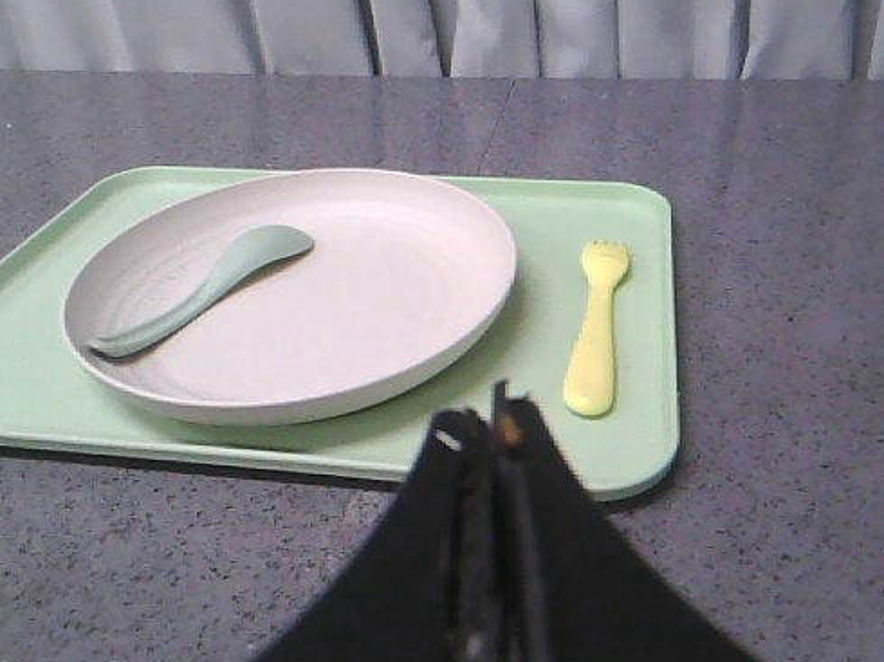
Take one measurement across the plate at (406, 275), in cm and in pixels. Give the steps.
Physical span ≈ 21.6 cm
Edges: (66, 335), (515, 260)
Apparent span = sqrt((515 - 66)^2 + (335 - 260)^2) = 455 px
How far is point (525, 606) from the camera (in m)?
0.07
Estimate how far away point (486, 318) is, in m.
0.41
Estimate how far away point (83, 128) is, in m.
0.73
